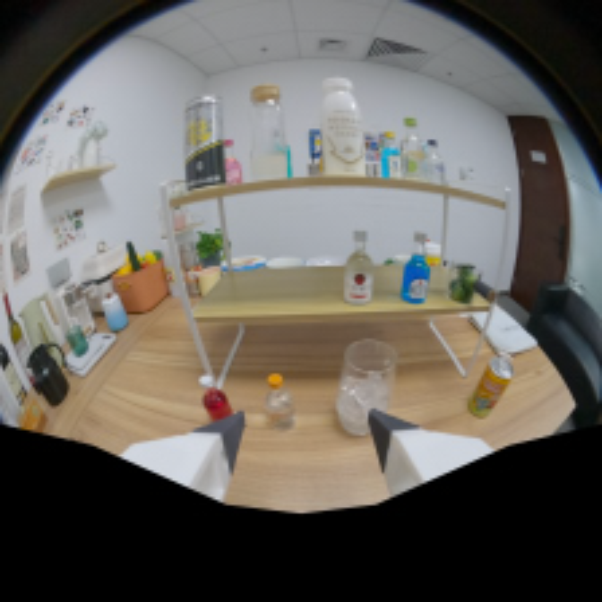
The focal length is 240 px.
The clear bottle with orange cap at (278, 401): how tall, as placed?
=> 9.7 centimeters
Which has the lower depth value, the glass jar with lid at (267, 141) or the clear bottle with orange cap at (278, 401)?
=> the glass jar with lid
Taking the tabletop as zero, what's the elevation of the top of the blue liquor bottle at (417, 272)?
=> 25.3 centimeters
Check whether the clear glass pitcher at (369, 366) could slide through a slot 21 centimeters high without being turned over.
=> yes
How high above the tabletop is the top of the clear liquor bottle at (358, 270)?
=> 22.4 centimeters
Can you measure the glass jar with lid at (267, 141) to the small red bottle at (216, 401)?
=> 34.1 centimeters
